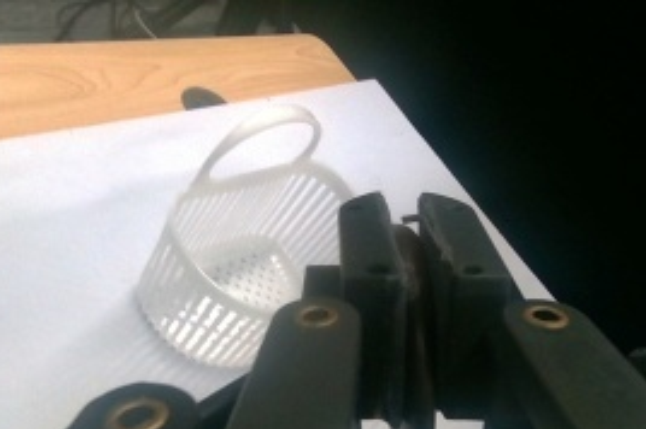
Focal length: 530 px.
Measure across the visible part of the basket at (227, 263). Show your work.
Physical size ≈ 14.7 cm
Edges: (165, 338), (310, 158)
Size in pixels = √((310 − 165)² + (338 − 158)²) = 231 px
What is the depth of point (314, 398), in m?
0.065
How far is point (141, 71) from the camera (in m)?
0.460
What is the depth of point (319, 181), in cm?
36.2
